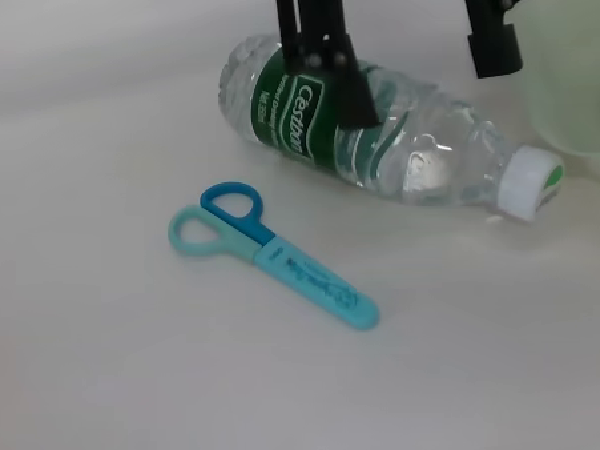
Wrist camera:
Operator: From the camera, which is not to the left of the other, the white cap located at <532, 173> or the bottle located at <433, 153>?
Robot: the white cap
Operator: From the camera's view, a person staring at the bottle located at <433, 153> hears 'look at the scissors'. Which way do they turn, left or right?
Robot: left
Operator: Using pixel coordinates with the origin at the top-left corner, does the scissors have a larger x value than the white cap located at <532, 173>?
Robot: no
